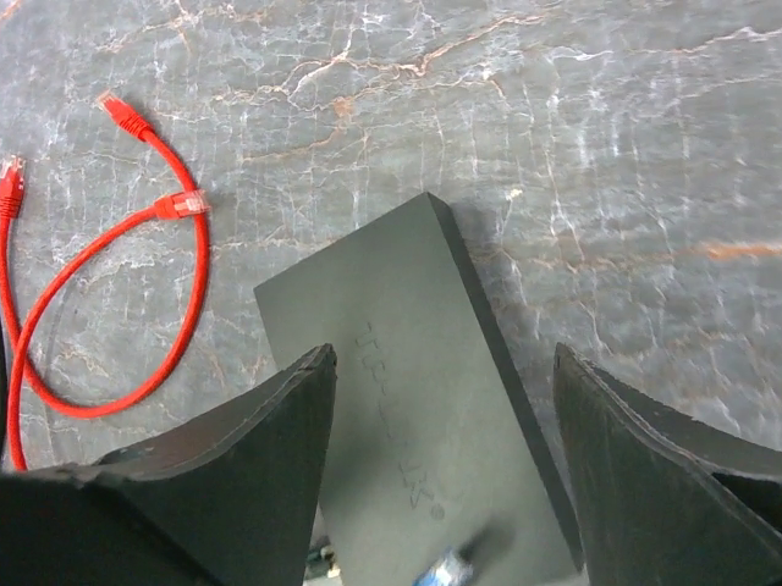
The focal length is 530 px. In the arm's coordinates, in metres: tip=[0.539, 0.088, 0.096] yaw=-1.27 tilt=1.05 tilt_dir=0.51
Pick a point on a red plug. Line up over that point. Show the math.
Red plug: pixel (10, 182)
Going straight down, the gripper lands at: (503, 357)
Error right in the image: about -0.352 m
Error up in the image: about 0.123 m
Image right, in the arm's axes = (cos(yaw), sin(yaw)) = (cos(-1.27), sin(-1.27)) = (0.296, -0.955)
Image up, in the arm's axes = (-sin(yaw), cos(yaw)) = (0.955, 0.296)
Move = error right * image right + error up * image up = -0.352 * (0.296, -0.955) + 0.123 * (0.955, 0.296) = (0.013, 0.373) m
New position = tip + move = (0.539, 0.088) + (0.013, 0.373) = (0.552, 0.461) m
Distance to move = sqrt(0.013^2 + 0.373^2) = 0.373 m
Already lined up (within 0.02 m)? 0.373 >= 0.02, so no
